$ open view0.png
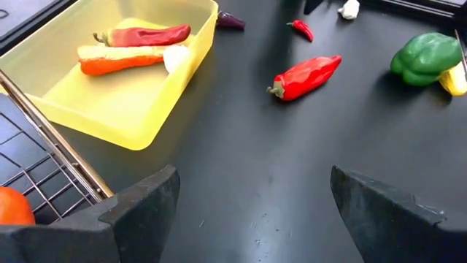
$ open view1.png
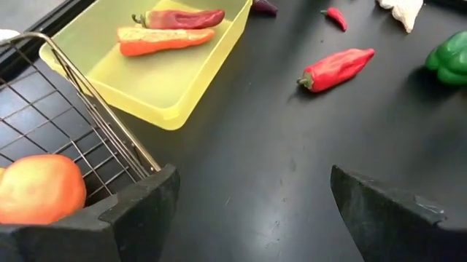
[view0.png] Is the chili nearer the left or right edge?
left
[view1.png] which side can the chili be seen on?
right
